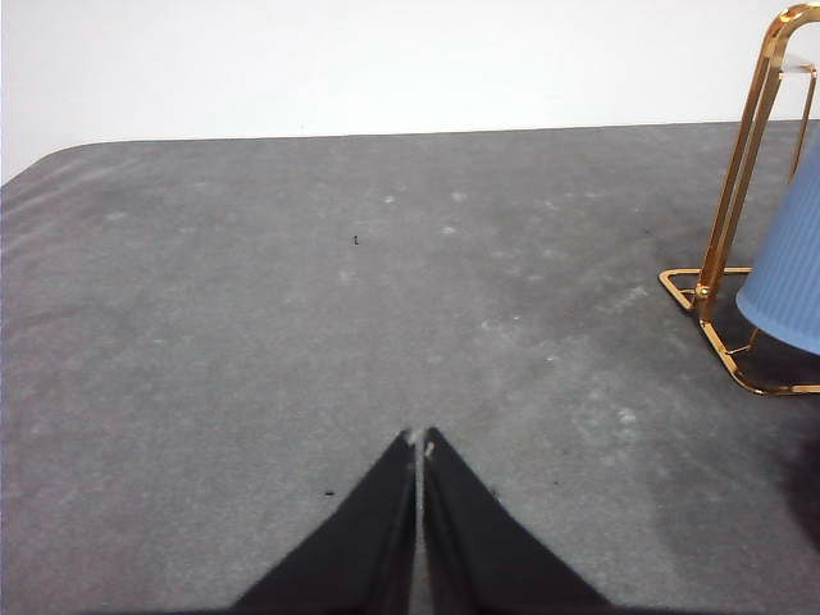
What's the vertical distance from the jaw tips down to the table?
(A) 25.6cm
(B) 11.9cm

(B) 11.9cm

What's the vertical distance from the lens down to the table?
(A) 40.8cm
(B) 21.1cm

(B) 21.1cm

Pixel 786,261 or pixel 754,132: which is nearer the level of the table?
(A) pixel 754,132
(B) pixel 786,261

(B) pixel 786,261

